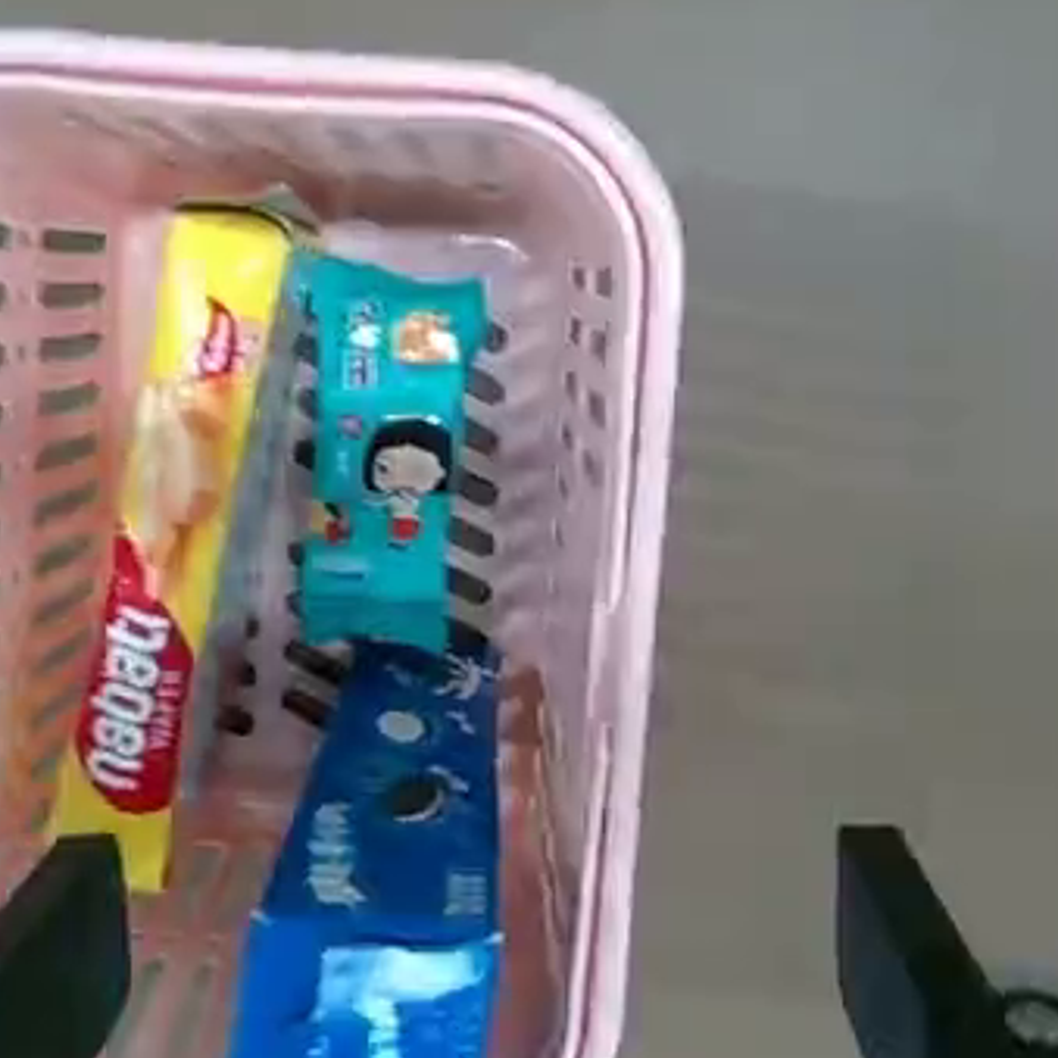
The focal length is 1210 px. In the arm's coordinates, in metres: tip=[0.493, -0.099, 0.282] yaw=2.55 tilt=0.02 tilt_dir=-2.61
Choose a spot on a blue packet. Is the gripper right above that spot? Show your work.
Blue packet: pixel (372, 928)
Where the gripper would land: (531, 495)
Error right in the picture ≈ -0.033 m
Error up in the picture ≈ -0.068 m
Picture right, in the arm's axes = (cos(yaw), sin(yaw)) = (cos(2.55), sin(2.55)) = (-0.830, 0.558)
Picture up, in the arm's axes = (-sin(yaw), cos(yaw)) = (-0.558, -0.830)
Move = error right × picture right + error up × picture up = -0.033 × (-0.830, 0.558) + (-0.068) × (-0.558, -0.830) = (0.065, 0.038) m
New position = tip + move = (0.493, -0.099) + (0.065, 0.038) = (0.558, -0.061) m
Distance to move = √(0.065² + 0.038²) = 0.075 m
Lined up (within 0.02 m)? 0.075 ≥ 0.02, so no
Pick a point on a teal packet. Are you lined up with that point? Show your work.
Teal packet: pixel (385, 454)
Where the gripper would land: (531, 495)
Error right in the picture ≈ -0.047 m
Error up in the picture ≈ 0.019 m
Picture right, in the arm's axes = (cos(yaw), sin(yaw)) = (cos(2.55), sin(2.55)) = (-0.830, 0.558)
Picture up, in the arm's axes = (-sin(yaw), cos(yaw)) = (-0.558, -0.830)
Move = error right × picture right + error up × picture up = -0.047 × (-0.830, 0.558) + 0.019 × (-0.558, -0.830) = (0.028, -0.042) m
New position = tip + move = (0.493, -0.099) + (0.028, -0.042) = (0.521, -0.141) m
Distance to move = √(0.028² + (-0.042)²) = 0.050 m
Lined up (within 0.02 m)? 0.050 ≥ 0.02, so no
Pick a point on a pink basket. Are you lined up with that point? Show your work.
Pink basket: pixel (619, 475)
Where the gripper would land: (531, 495)
Error right in the picture ≈ 0.023 m
Error up in the picture ≈ 0.029 m
Picture right, in the arm's axes = (cos(yaw), sin(yaw)) = (cos(2.55), sin(2.55)) = (-0.830, 0.558)
Picture up, in the arm's axes = (-sin(yaw), cos(yaw)) = (-0.558, -0.830)
Move = error right × picture right + error up × picture up = 0.023 × (-0.830, 0.558) + 0.029 × (-0.558, -0.830) = (-0.035, -0.011) m
New position = tip + move = (0.493, -0.099) + (-0.035, -0.011) = (0.458, -0.110) m
Distance to move = √((-0.035)² + (-0.011)²) = 0.037 m
Lined up (within 0.02 m)? 0.037 ≥ 0.02, so no
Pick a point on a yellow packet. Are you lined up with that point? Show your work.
Yellow packet: pixel (160, 635)
Where the gripper would land: (531, 495)
Error right in the picture ≈ -0.103 m
Error up in the picture ≈ -0.023 m
Picture right, in the arm's axes = (cos(yaw), sin(yaw)) = (cos(2.55), sin(2.55)) = (-0.830, 0.558)
Picture up, in the arm's axes = (-sin(yaw), cos(yaw)) = (-0.558, -0.830)
Move = error right × picture right + error up × picture up = -0.103 × (-0.830, 0.558) + (-0.023) × (-0.558, -0.830) = (0.098, -0.038) m
New position = tip + move = (0.493, -0.099) + (0.098, -0.038) = (0.591, -0.137) m
Distance to move = √(0.098² + (-0.038)²) = 0.105 m
Lined up (within 0.02 m)? 0.105 ≥ 0.02, so no
